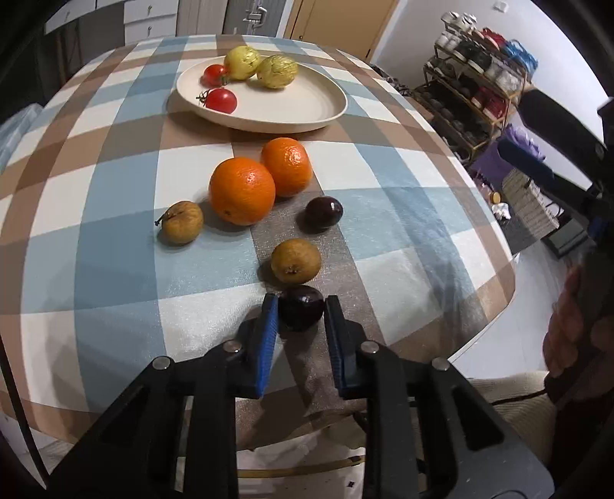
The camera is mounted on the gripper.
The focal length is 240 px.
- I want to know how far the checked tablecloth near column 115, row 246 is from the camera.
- 0.140m
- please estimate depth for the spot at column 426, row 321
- 0.184m
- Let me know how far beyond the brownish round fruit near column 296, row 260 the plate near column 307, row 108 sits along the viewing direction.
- 0.142m
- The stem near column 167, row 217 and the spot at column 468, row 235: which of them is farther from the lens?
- the spot at column 468, row 235
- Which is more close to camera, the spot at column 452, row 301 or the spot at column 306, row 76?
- the spot at column 452, row 301
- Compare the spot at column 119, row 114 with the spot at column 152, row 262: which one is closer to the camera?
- the spot at column 152, row 262
